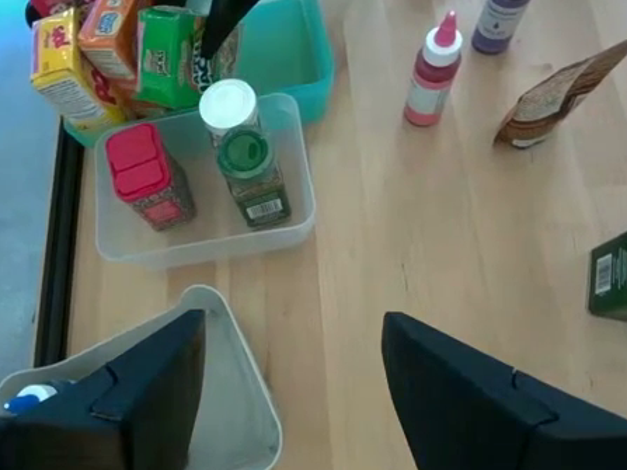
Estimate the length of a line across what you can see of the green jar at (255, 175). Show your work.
Physical size: about 4.0 cm
Edges: (229, 185), (278, 168)
Apparent size = sqrt((278 - 229)^2 + (185 - 168)^2) = 52 px
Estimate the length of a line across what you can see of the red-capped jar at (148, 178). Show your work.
Physical size: about 9.5 cm
Edges: (132, 128), (165, 228)
Apparent size = sqrt((165 - 132)^2 + (228 - 128)^2) = 105 px
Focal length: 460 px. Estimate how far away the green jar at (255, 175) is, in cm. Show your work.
Depth = focal length * physical size / apparent size = 460 * 4.0 / 52 = 35.4 cm
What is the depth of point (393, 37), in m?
0.469
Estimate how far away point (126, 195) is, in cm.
37.3
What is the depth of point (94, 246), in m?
0.458
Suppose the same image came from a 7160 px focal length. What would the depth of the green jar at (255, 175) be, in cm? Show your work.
Depth = focal length * physical size / apparent size = 7160 * 4.0 / 52 = 550.8 cm
